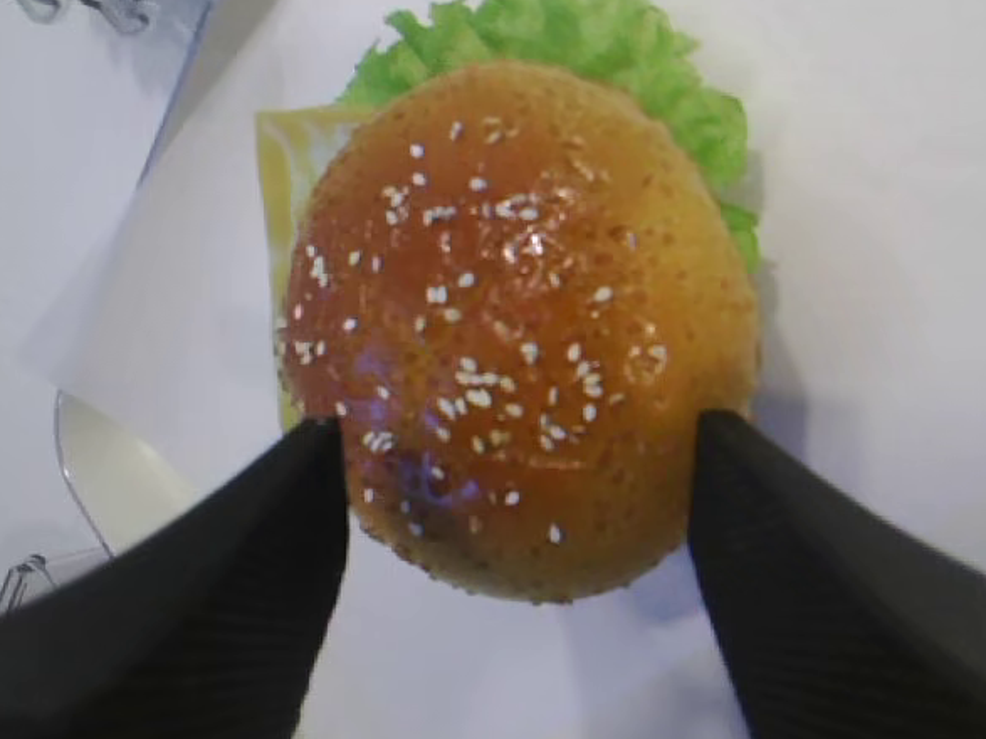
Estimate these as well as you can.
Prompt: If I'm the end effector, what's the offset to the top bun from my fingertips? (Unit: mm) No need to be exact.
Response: Right 1 mm, then up 30 mm, then forward 7 mm.

